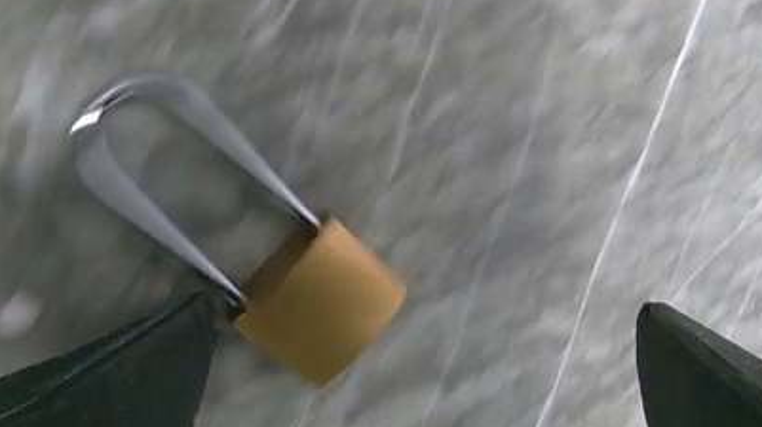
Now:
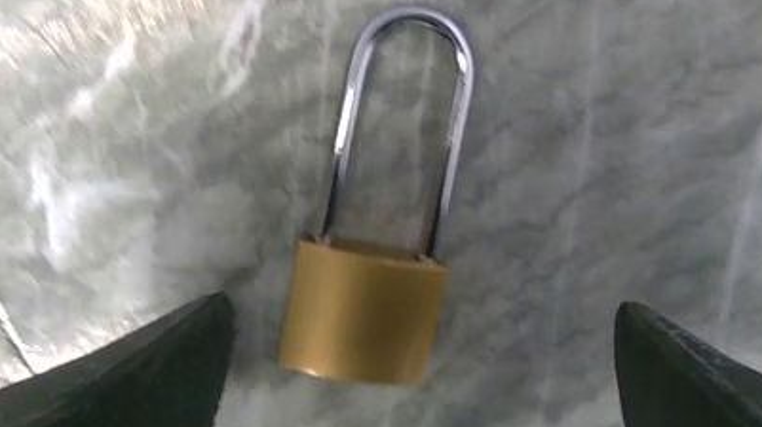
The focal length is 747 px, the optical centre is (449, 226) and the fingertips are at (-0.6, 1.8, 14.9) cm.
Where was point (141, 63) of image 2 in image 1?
out of view
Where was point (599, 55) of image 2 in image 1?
[549, 83]
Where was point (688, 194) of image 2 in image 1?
[580, 208]
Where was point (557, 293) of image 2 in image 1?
[476, 276]
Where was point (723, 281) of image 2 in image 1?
[587, 282]
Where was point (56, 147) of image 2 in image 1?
[61, 58]
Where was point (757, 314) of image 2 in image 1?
[602, 309]
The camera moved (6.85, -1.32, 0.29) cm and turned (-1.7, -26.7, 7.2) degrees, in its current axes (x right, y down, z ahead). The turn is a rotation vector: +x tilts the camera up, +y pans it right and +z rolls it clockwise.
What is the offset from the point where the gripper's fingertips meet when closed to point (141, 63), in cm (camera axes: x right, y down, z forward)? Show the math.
Match in image 1: out of view, so can't triangulate
Estimated depth ≈ 13.7 cm
Right of the camera = (x - centre x) × depth / focal length = (141 - 449) × 13.7 / 747 = -5.6 cm
Down from the camera = (y - centre y) × depth / focal length = (63 - 226) × 13.7 / 747 = -3.0 cm
Offset = (right, down, depth) - fingertips = (-5.6, -3.0, 13.7) - (-0.6, 1.8, 14.9) = (-5.0, -4.8, -1.2) cm
Is that point where the fingertips would close? no
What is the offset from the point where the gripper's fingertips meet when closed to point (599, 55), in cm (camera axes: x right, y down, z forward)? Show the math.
Match in image 1: (549, 83)
Lens distortion: small
Corrected for the turn = (549, 83) rotated by (1.7, 26.7, -7.2) degrees = (934, -9)
Disparity in x = 934 - 599 = 335 px
Pixels from centre = 934 - 449 = 485 px
Depth = (focal length × move right - pixels from centre × move ahead) / disparity = (747 × 6.85 - 485 × 0.29) / 335 = (5116.95 - 140.65) / 335 = 4976.3 / 335 = 14.9 cm
Right of the camera = (x - centre x) × depth / focal length = (599 - 449) × 14.9 / 747 = 3.0 cm
Down from the camera = (y - centre y) × depth / focal length = (55 - 226) × 14.9 / 747 = -3.4 cm
Offset = (right, down, depth) - fingertips = (3.0, -3.4, 14.9) - (-0.6, 1.8, 14.9) = (3.6, -5.2, 0.0) cm
Is that point where the fingertips would close? no
